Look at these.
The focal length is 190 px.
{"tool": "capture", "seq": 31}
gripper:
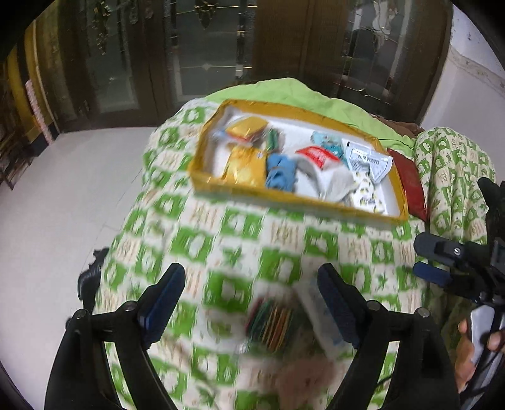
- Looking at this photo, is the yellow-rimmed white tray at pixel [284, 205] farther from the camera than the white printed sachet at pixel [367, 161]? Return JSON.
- {"estimate": false}
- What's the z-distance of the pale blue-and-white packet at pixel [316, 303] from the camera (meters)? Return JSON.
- {"estimate_m": 0.163}
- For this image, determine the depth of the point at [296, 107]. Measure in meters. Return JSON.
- {"estimate_m": 0.293}
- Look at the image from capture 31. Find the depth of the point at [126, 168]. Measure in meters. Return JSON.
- {"estimate_m": 0.926}
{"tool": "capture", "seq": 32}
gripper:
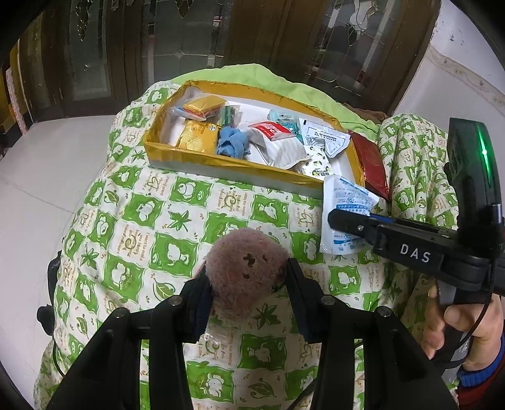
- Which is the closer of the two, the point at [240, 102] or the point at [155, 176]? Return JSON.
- {"estimate": "point at [155, 176]"}
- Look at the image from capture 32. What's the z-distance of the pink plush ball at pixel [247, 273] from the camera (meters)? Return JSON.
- {"estimate_m": 0.097}
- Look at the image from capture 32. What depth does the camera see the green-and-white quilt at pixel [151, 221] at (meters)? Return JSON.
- {"estimate_m": 0.186}
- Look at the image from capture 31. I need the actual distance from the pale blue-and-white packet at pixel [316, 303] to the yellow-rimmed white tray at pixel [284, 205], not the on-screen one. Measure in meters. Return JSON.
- {"estimate_m": 0.112}
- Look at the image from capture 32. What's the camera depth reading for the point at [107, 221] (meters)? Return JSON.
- {"estimate_m": 0.170}
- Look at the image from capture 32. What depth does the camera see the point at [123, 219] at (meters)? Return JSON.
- {"estimate_m": 0.179}
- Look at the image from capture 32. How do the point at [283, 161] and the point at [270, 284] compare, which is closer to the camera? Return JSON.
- {"estimate": "point at [270, 284]"}
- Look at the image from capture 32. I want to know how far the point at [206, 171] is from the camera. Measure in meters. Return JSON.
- {"estimate_m": 0.228}
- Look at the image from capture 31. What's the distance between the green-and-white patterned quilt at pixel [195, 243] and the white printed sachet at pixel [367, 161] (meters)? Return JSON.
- {"estimate_m": 0.289}
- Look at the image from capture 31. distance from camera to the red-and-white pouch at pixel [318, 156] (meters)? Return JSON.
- {"estimate_m": 0.235}
